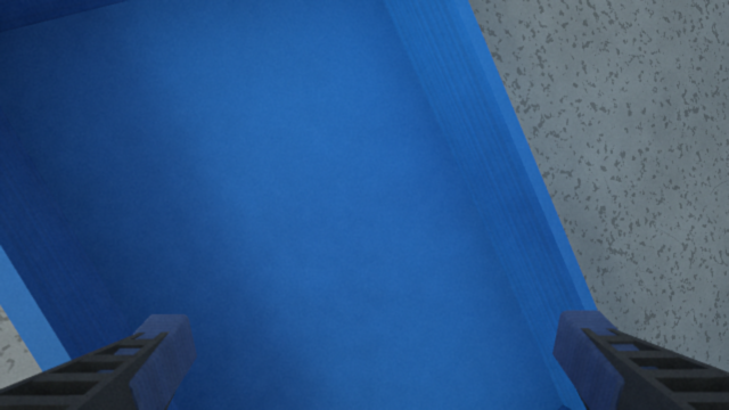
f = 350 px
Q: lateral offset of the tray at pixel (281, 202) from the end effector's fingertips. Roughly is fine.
left 3 cm

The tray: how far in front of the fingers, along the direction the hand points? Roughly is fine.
5 cm

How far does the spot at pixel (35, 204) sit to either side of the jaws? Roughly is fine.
left 9 cm

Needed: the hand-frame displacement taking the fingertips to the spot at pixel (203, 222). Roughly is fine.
left 6 cm, up 1 cm and forward 4 cm

